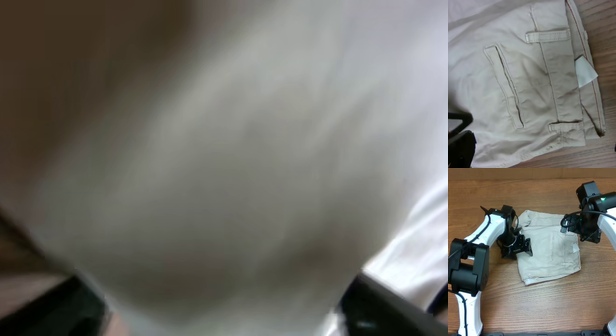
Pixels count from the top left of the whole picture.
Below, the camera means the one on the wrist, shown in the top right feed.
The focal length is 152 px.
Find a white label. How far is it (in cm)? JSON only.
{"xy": [586, 70], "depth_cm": 22.0}
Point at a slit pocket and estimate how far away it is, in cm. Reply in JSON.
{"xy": [507, 95], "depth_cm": 25.2}
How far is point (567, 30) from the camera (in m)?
0.206
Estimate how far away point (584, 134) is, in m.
0.248
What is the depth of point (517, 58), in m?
0.232
